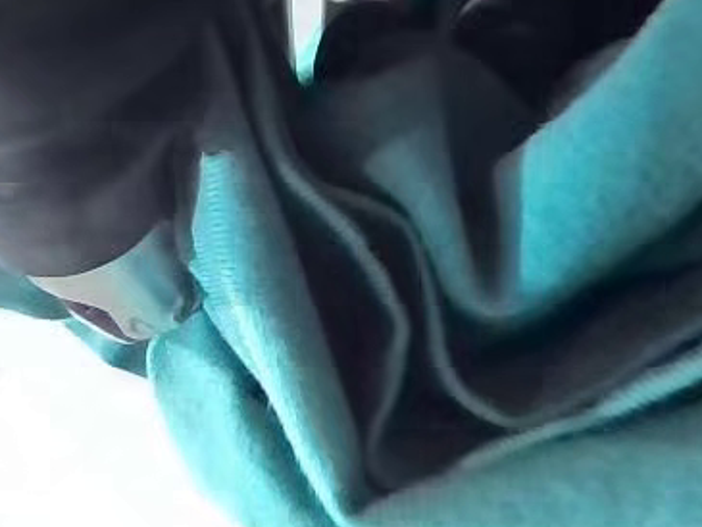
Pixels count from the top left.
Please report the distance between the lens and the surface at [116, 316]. Its depth is about 3 inches.
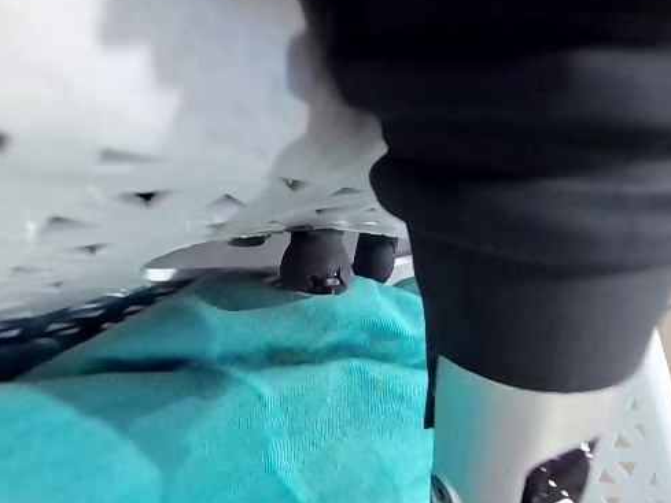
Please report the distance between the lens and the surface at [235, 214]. Its depth is about 4 inches.
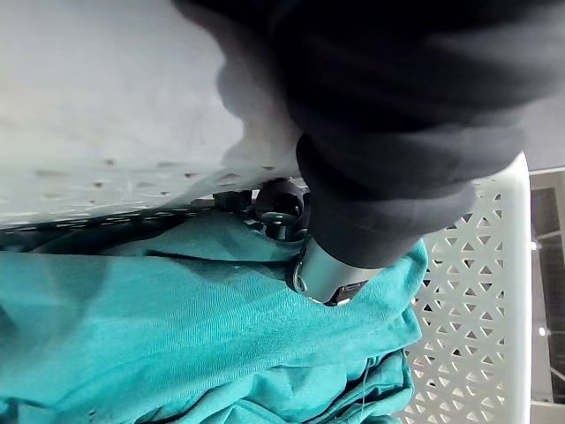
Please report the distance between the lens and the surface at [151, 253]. Its depth is about 4 inches.
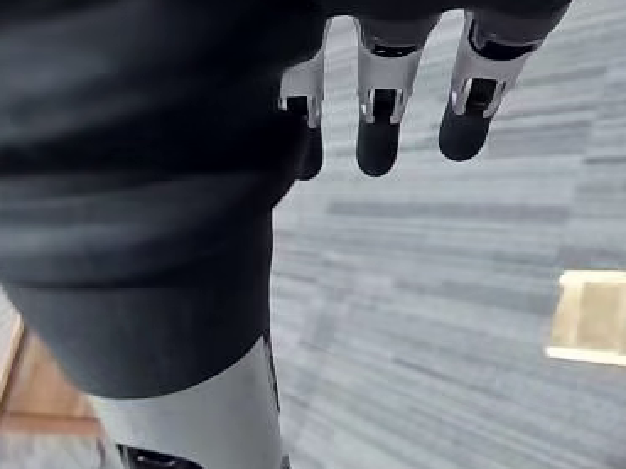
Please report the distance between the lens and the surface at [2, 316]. Its depth is about 37 inches.
